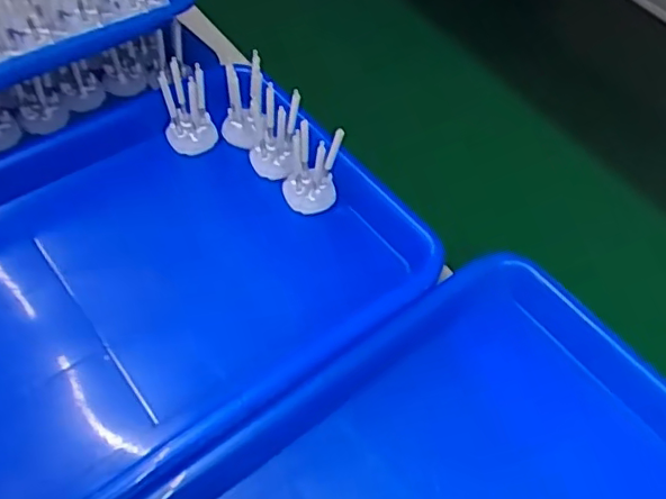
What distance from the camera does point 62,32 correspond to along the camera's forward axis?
447 mm

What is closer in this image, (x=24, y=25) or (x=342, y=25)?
(x=24, y=25)

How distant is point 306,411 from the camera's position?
0.375 metres

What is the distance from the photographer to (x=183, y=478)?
0.343 m

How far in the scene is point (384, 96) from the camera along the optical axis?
1.406 metres

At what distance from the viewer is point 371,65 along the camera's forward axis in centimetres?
132.3

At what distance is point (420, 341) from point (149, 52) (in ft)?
1.094

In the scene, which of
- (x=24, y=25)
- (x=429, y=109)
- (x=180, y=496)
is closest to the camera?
(x=180, y=496)

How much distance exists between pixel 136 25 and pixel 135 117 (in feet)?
0.213

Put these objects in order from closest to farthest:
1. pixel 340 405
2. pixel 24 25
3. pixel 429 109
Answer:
pixel 340 405, pixel 24 25, pixel 429 109

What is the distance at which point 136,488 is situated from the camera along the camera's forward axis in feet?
1.095

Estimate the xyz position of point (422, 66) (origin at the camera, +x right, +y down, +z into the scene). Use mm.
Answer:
(172, -351, 1244)

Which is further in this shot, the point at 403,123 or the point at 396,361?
the point at 403,123

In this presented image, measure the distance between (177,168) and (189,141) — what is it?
0.022 m

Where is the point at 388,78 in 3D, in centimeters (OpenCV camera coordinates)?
(11.3, -35.0, 132.1)

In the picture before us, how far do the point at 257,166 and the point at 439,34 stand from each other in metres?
0.771

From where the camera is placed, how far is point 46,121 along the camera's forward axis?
49.4 centimetres

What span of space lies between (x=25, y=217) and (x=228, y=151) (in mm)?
149

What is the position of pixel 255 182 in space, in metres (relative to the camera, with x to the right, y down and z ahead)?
(-0.057, -0.049, 0.479)

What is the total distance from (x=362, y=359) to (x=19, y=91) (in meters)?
0.325

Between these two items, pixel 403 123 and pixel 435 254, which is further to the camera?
pixel 403 123

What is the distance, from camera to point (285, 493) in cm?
37.1

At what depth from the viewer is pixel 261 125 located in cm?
48.9
